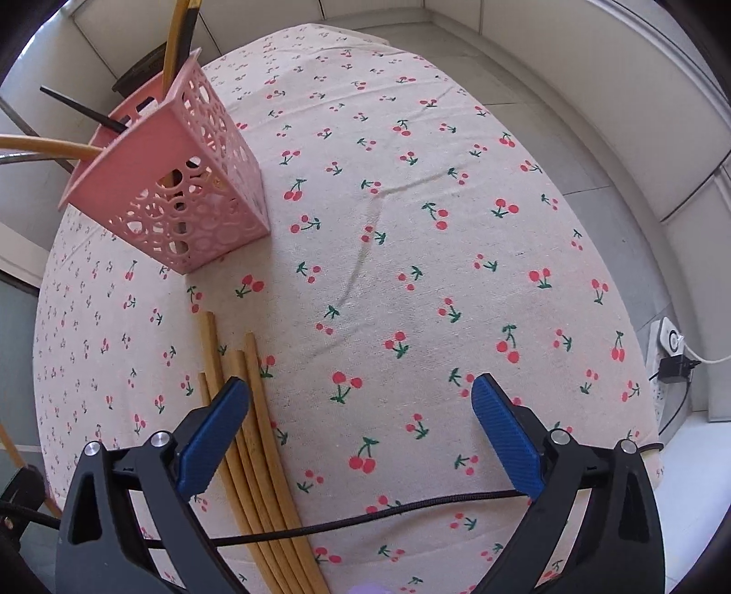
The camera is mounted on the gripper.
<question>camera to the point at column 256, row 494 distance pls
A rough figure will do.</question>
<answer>Estimated at 113 mm.</answer>
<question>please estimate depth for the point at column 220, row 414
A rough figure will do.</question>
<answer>That's 87 mm.</answer>
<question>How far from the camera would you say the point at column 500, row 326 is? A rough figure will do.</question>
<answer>It's roughly 125 mm from the lens.</answer>
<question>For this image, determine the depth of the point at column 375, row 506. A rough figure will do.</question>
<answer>I'd say 109 mm.</answer>
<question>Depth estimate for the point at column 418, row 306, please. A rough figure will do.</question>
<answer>The point at column 418, row 306 sits about 134 mm away.</answer>
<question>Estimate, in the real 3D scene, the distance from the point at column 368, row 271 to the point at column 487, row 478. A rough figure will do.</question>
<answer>Straight line: 120 mm.</answer>
